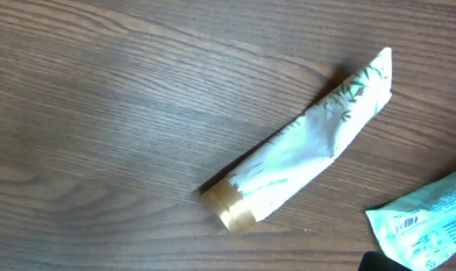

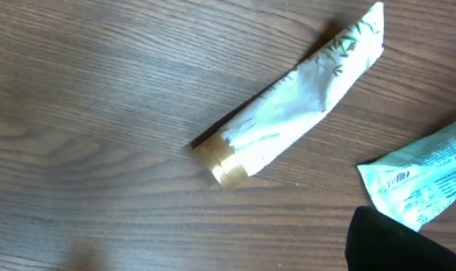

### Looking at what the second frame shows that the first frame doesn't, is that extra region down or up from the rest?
Down

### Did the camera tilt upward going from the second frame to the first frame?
Yes

